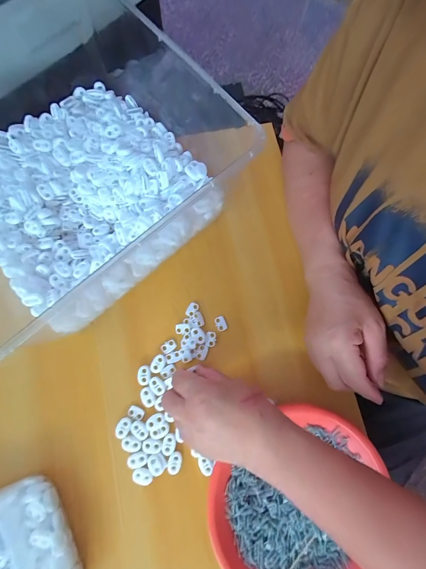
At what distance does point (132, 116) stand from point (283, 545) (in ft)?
1.761

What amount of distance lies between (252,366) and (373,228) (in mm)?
206

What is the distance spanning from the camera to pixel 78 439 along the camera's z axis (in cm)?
34.7

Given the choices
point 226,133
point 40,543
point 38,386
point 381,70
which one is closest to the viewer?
point 381,70

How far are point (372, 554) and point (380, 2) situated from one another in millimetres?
397

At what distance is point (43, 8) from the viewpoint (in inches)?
19.39

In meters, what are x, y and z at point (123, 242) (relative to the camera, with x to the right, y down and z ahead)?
(-0.110, -0.051, 0.323)

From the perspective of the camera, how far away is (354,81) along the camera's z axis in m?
0.232

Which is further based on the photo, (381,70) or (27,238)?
(27,238)

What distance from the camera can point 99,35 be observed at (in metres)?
0.725

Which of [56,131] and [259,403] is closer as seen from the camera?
[259,403]

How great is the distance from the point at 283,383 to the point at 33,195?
1.269ft

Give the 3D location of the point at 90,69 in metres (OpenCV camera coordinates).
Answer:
(-0.365, -0.642, 0.788)

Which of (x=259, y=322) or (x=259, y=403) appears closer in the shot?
(x=259, y=403)

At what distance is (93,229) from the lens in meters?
0.342

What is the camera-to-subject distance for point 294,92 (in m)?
1.086

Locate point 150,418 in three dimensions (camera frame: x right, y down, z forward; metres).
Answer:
(-0.073, 0.156, 0.308)

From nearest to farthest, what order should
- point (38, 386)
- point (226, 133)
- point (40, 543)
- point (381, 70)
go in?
point (381, 70) → point (40, 543) → point (38, 386) → point (226, 133)

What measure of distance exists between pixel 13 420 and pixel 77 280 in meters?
0.190

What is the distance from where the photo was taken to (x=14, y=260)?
1.015 ft

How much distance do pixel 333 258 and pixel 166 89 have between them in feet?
1.053

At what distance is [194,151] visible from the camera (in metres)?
0.342

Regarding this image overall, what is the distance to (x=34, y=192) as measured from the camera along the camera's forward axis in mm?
328
